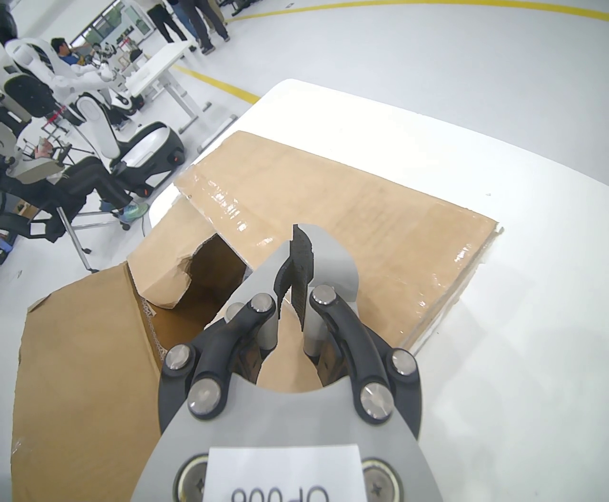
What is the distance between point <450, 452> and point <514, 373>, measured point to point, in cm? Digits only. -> 9.6
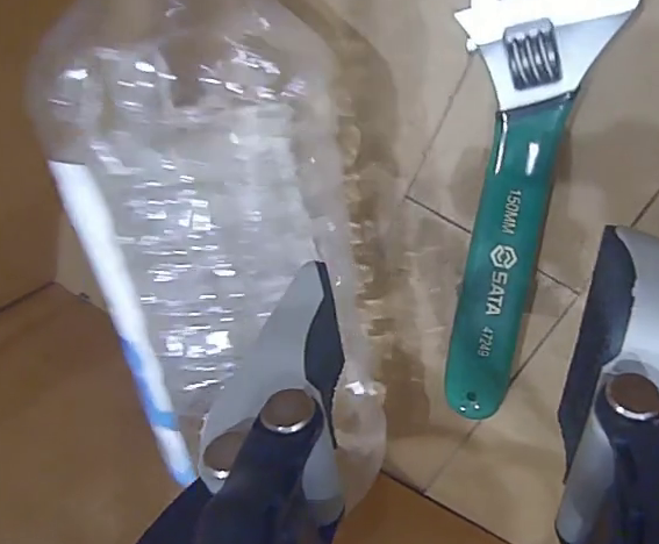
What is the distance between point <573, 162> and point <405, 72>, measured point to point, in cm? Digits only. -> 5.1
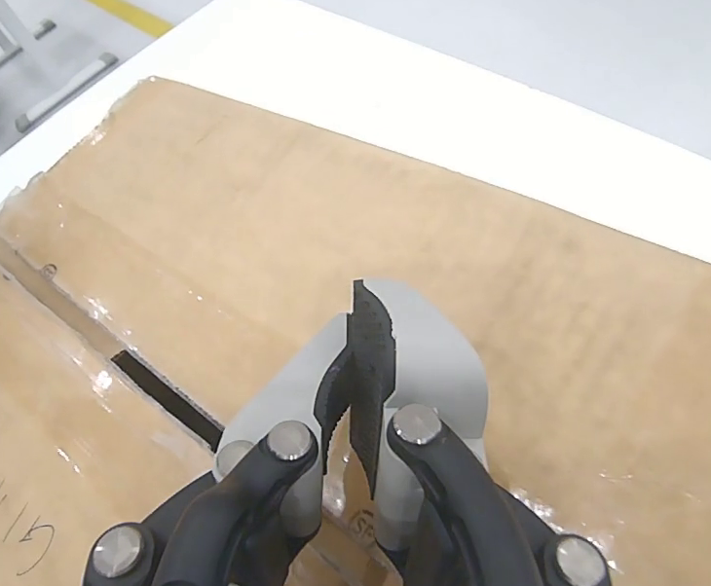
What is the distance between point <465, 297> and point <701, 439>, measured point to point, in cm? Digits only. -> 6.8
